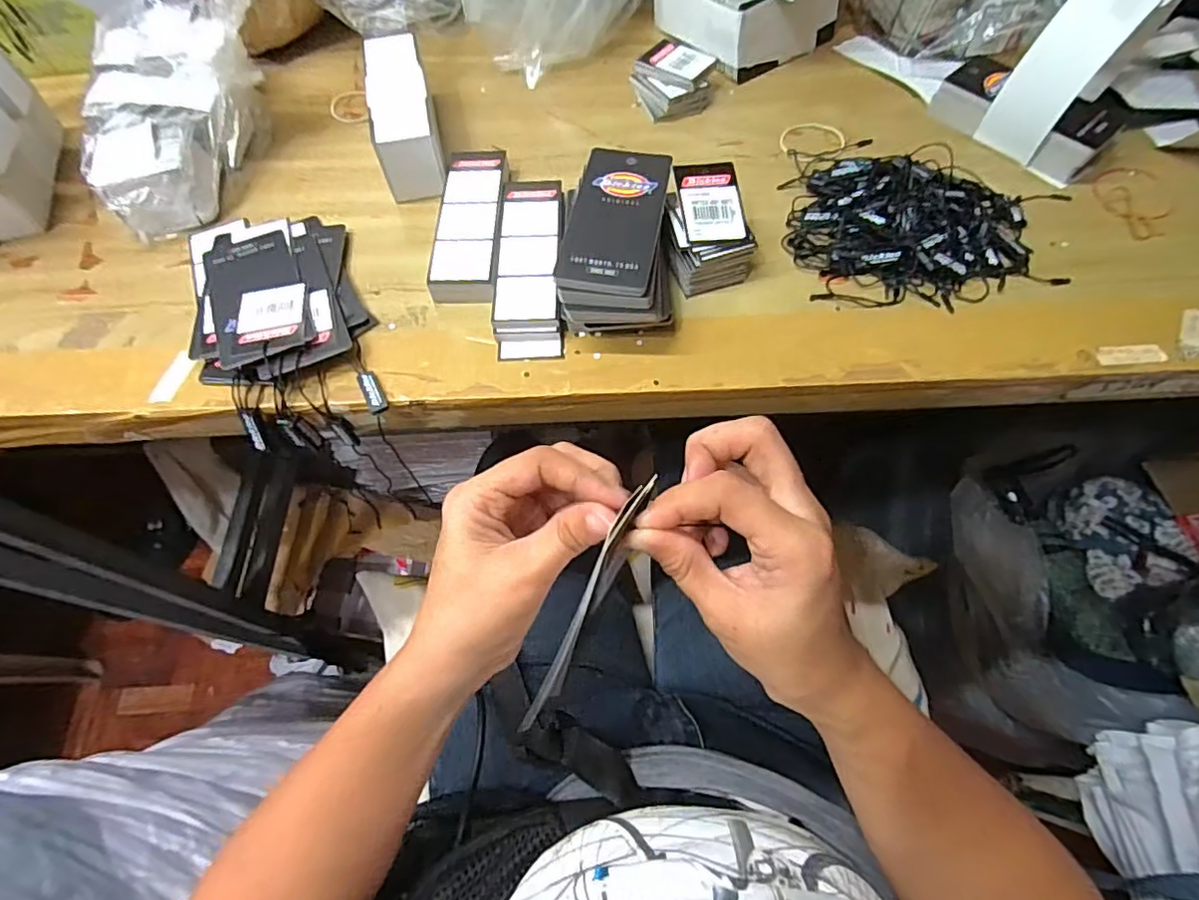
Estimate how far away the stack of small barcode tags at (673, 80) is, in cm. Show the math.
Edge pixels: (630, 80), (710, 81)
Physical size ≈ 6.0 cm
Apparent size = √((710 - 630)² + (81 - 80)²) = 80 px
Focal length ≈ 570 px
Depth = focal length × physical size / apparent size = 570 × 6.0 / 80 = 42.8 cm
